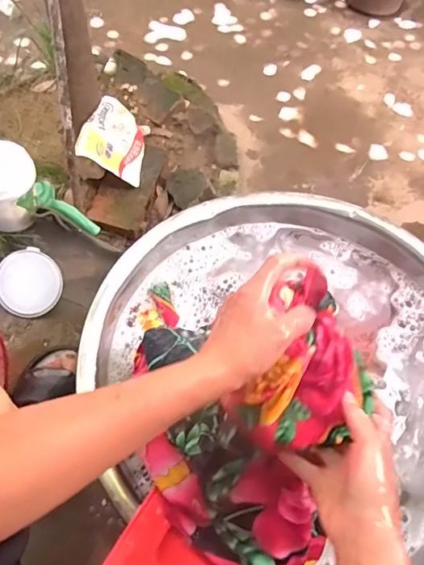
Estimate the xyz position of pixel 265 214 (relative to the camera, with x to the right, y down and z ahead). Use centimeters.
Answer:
(10.6, -13.5, 91.0)

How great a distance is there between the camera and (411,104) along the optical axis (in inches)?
48.21

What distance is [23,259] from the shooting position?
83.9 cm

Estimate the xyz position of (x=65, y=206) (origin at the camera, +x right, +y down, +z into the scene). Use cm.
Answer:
(-27.5, -14.3, 85.9)

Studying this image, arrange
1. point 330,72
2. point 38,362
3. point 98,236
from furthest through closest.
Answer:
1. point 330,72
2. point 98,236
3. point 38,362

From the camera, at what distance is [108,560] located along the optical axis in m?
0.490

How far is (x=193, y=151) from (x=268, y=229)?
0.335 metres

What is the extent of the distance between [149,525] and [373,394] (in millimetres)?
300

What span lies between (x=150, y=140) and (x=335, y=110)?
50.1cm

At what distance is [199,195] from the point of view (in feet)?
3.051

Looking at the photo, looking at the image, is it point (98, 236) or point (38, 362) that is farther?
point (98, 236)

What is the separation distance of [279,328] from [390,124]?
3.313ft

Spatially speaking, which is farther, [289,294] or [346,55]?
[346,55]

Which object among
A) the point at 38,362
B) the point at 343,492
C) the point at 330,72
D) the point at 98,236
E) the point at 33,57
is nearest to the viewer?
the point at 343,492

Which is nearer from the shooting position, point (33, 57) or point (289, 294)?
point (289, 294)

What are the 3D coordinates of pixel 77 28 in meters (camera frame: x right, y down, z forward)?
(-0.244, -0.461, 0.839)

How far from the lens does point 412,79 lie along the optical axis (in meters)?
1.263

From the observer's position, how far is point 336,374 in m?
0.415

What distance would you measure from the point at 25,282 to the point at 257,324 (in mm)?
606

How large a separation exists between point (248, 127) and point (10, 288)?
26.68 inches

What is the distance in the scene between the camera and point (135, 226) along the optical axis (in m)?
0.937

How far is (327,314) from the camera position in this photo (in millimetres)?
423

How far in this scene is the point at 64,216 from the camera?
2.825 feet
